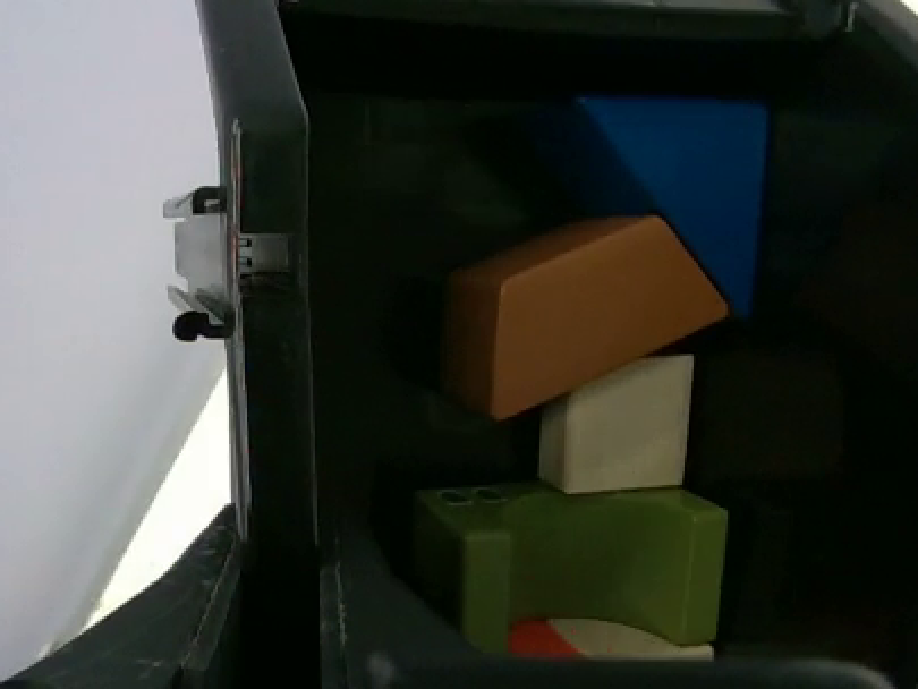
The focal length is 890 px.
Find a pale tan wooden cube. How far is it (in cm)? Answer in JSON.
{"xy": [624, 424], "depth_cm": 18.5}
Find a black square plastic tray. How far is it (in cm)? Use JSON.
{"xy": [255, 236], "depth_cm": 11.0}
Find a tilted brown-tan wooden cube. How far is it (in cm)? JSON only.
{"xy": [579, 316], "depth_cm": 16.9}
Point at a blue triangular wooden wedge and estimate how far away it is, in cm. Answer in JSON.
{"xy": [681, 168], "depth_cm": 17.3}
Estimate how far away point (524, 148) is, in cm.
18.7
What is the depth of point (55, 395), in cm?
56.4
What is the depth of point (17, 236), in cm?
48.3
